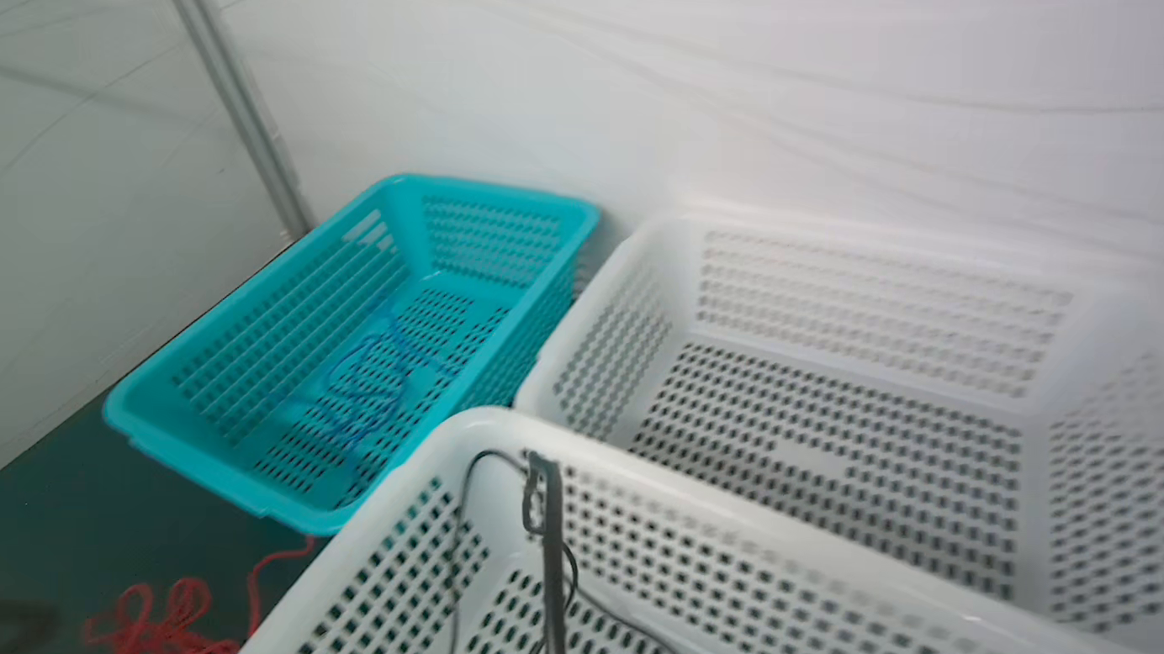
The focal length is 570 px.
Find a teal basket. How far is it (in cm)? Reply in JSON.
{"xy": [391, 328], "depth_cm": 60.0}
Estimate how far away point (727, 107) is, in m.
0.419
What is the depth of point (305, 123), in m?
0.666
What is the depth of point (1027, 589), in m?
0.336
